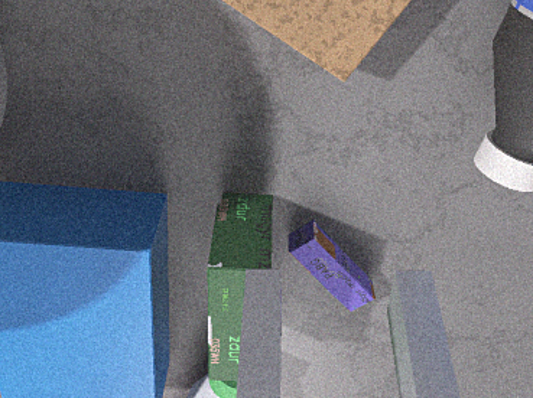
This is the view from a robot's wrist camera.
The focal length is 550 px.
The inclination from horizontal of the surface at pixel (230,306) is 0°.
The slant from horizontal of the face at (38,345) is 0°.
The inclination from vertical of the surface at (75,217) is 0°.
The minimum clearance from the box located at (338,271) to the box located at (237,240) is 1.0 cm.
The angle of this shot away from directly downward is 36°.
